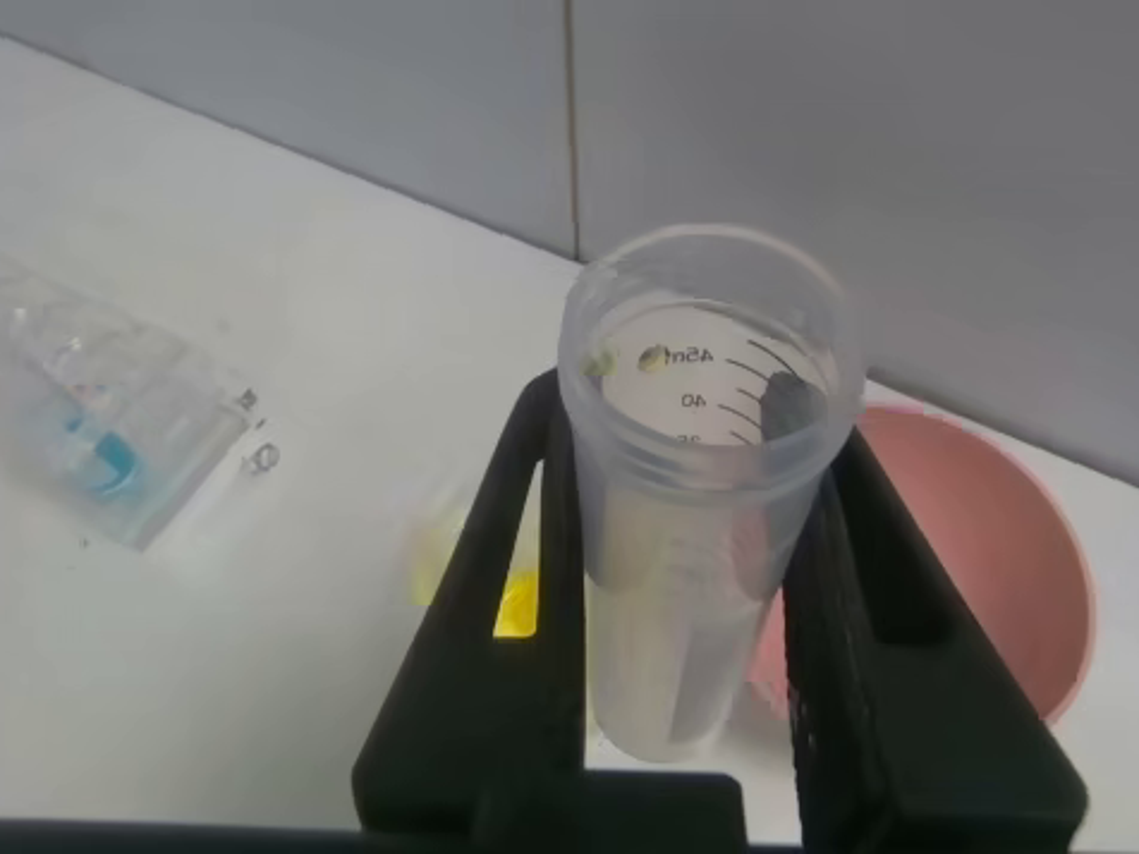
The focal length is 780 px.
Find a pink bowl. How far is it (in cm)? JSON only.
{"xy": [991, 522], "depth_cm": 34.0}
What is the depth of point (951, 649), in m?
0.078
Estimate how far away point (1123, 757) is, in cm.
33.8
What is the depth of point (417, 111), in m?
0.435
